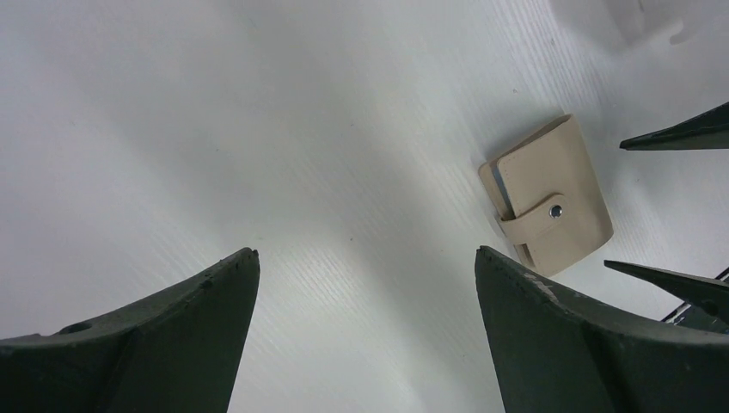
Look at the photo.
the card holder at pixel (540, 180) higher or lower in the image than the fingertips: Higher.
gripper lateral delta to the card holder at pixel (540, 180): Right: 12.5 cm.
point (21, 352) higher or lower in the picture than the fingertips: Lower.
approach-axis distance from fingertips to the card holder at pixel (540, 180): 10.4 cm.
